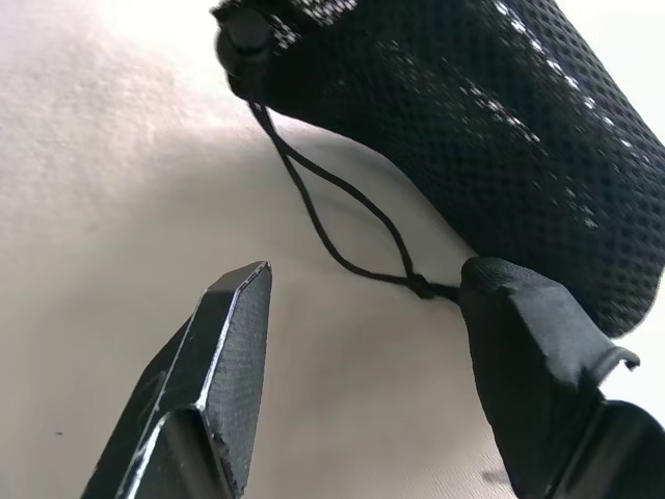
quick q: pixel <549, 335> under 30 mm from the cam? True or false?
False
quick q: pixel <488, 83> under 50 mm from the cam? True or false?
False
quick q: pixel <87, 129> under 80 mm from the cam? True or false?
False
